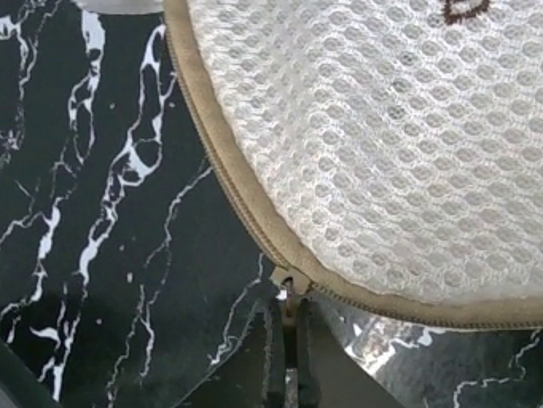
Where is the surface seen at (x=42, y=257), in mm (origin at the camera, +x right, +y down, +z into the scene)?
(-122, 29, 335)

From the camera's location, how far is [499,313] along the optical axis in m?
0.126

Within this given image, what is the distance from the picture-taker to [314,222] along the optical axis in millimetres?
135

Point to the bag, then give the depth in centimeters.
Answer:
(499, 85), 11.7 centimeters

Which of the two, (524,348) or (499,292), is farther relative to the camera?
(524,348)

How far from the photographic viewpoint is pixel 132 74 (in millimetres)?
308

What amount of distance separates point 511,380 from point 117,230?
7.57 inches

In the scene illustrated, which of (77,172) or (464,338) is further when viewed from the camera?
(77,172)

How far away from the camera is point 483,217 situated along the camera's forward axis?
0.123m

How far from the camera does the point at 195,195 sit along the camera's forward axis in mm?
280

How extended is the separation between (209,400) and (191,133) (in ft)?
0.684

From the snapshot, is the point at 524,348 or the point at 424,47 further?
the point at 524,348

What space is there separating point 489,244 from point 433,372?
104 millimetres

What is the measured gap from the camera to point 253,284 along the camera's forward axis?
0.851ft

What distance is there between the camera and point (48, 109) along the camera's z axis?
34.2 centimetres

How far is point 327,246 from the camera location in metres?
0.135

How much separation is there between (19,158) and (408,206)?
0.921 ft

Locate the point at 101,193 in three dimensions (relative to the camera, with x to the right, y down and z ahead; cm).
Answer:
(-8.4, -0.5, 31.4)
